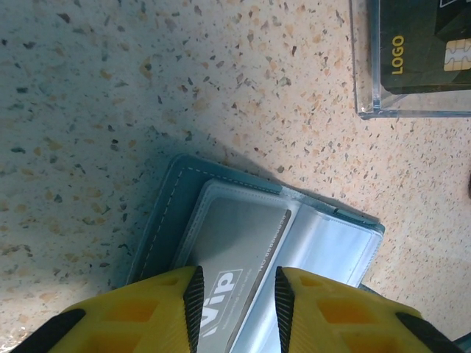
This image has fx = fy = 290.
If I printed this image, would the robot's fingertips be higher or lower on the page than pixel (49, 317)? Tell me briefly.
The robot's fingertips are higher in the image.
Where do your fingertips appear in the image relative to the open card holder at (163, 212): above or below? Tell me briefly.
The fingertips appear below the open card holder at (163, 212) in the image.
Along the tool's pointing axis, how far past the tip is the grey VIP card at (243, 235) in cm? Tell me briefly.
Something like 2.6cm.
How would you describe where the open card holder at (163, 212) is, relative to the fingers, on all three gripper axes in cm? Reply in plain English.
2.6cm left, 1.6cm up and 1.5cm forward to reach the open card holder at (163, 212).
